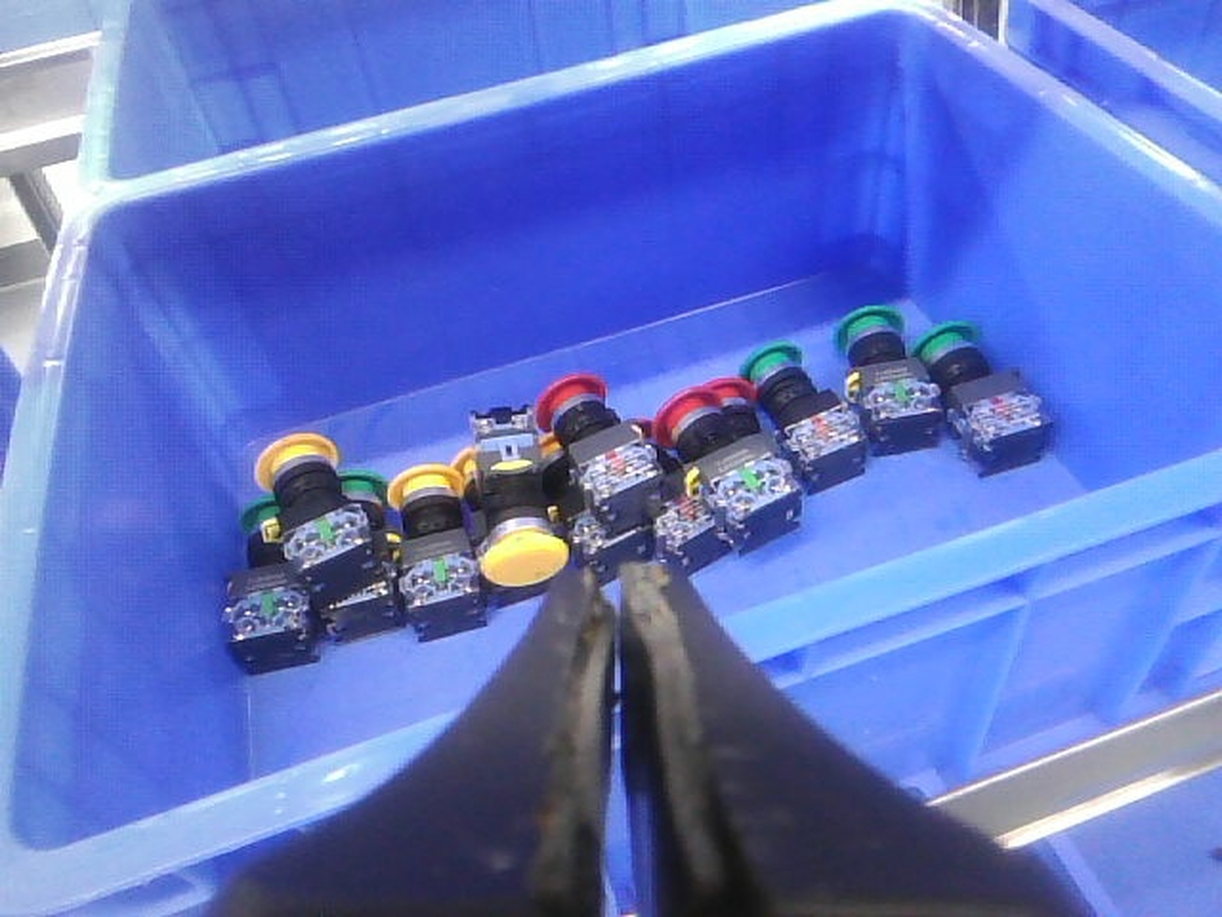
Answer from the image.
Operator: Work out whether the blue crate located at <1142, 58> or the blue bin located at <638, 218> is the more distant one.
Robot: The blue bin.
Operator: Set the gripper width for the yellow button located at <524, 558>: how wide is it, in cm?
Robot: ~3.7 centimetres.
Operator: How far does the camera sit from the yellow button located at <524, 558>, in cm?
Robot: ~40.3 centimetres.
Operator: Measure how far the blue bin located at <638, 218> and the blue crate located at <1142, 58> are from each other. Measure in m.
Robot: ~0.243 metres.
